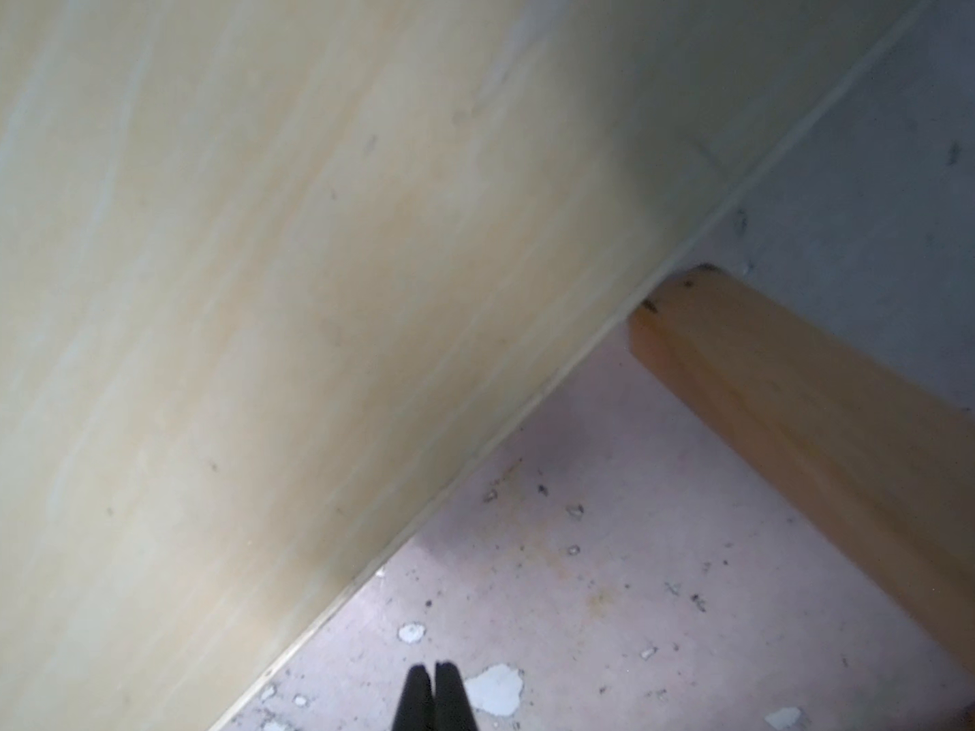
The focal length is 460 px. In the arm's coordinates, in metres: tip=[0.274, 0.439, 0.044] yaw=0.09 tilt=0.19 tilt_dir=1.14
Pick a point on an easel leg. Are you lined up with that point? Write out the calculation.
Easel leg: pixel (860, 459)
Spot straight below the gripper: (415, 597)
Error right in the picture: about 0.054 m
Error up in the picture: about 0.054 m
Picture right, in the arm's axes = (cos(yaw), sin(yaw)) = (cos(0.09), sin(0.09)) = (0.996, 0.090)
Picture up, in the arm's axes = (-sin(yaw), cos(yaw)) = (-0.090, 0.996)
Move = error right * picture right + error up * picture up = 0.054 * (0.996, 0.090) + 0.054 * (-0.090, 0.996) = (0.049, 0.059) m
New position = tip + move = (0.274, 0.439) + (0.049, 0.059) = (0.323, 0.498) m
Distance to move = sqrt(0.049^2 + 0.059^2) = 0.077 m
Lined up (within 0.02 m)? 0.077 >= 0.02, so no
